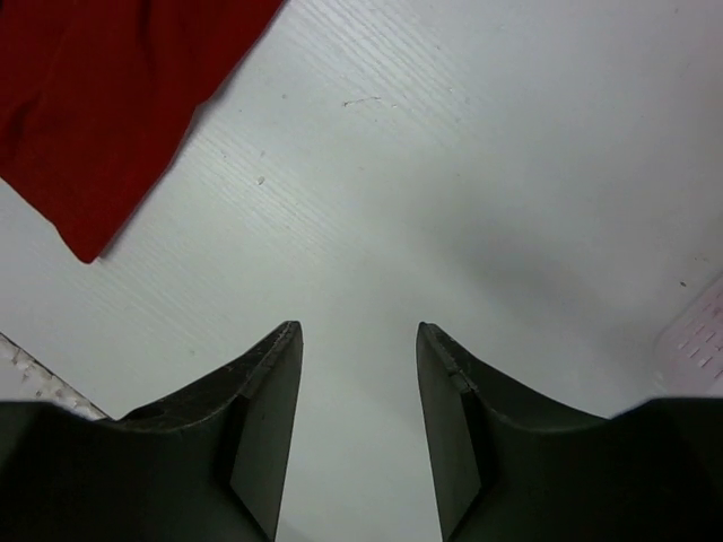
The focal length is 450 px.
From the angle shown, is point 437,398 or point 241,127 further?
point 241,127

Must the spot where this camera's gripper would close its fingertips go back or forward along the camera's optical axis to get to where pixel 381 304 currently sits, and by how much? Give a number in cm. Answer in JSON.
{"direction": "forward", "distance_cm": 12.8}

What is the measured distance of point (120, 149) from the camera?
0.271m

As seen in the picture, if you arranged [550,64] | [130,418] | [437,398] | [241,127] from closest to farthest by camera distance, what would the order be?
[130,418] → [437,398] → [550,64] → [241,127]

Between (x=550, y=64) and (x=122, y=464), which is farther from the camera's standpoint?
(x=550, y=64)

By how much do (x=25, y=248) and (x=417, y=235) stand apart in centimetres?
26.9

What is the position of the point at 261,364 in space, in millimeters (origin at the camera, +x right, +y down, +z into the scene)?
(-22, 22, 103)

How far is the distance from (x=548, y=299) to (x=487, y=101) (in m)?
0.119

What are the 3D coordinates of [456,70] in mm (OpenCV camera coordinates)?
(53, -106, 237)

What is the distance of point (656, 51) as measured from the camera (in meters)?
0.221

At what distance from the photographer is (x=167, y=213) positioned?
282 millimetres

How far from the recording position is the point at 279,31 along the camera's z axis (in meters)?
0.244

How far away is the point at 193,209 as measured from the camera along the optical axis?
279mm

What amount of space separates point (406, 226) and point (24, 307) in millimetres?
280

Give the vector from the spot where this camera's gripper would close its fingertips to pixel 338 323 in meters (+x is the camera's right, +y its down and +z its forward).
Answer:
(-0.012, 0.014, 0.136)

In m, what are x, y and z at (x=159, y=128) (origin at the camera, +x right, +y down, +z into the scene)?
(-0.118, -0.084, 0.264)

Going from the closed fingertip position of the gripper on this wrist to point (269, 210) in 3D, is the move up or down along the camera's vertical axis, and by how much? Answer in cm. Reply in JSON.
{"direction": "up", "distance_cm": 5.7}

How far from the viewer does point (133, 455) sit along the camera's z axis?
1.83 inches

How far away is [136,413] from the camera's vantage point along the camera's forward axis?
7.5cm

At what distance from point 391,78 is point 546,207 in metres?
0.112

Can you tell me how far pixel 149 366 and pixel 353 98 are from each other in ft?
0.754

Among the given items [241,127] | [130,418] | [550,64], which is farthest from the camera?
[241,127]

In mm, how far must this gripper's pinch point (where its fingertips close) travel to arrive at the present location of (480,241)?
136

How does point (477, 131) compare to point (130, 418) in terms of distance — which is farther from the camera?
point (477, 131)

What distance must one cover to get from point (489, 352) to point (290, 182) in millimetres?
160

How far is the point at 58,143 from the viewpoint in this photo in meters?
0.275

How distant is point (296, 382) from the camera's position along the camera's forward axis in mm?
141
